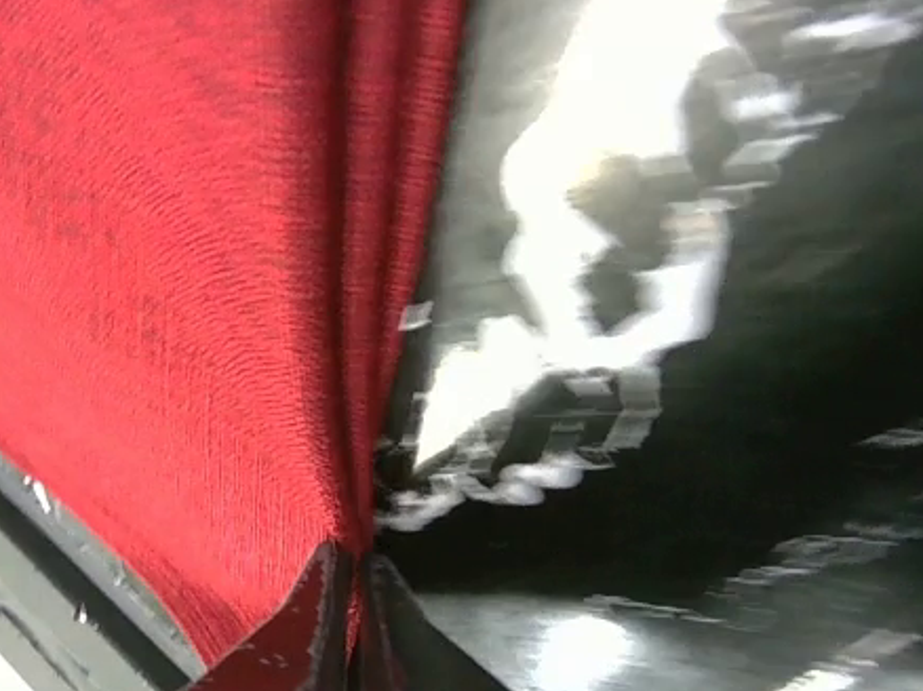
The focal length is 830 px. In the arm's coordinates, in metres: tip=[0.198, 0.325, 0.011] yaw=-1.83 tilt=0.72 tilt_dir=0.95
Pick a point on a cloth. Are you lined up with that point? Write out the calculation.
Cloth: pixel (110, 188)
Spot straight below the gripper: (365, 558)
Offset right in the picture: about -0.050 m
Offset up in the picture: about 0.060 m
Picture right, in the arm's axes = (cos(yaw), sin(yaw)) = (cos(-1.83), sin(-1.83)) = (-0.256, -0.967)
Picture up, in the arm's axes = (-sin(yaw), cos(yaw)) = (0.967, -0.256)
Move = offset right * picture right + offset up * picture up = -0.050 * (-0.256, -0.967) + 0.060 * (0.967, -0.256) = (0.071, 0.033) m
Goal = tip + move = (0.198, 0.325) + (0.071, 0.033) = (0.269, 0.358) m
Length of the move = sqrt(0.071^2 + 0.033^2) = 0.078 m
Lined up (within 0.02 m)? 0.078 >= 0.02, so no
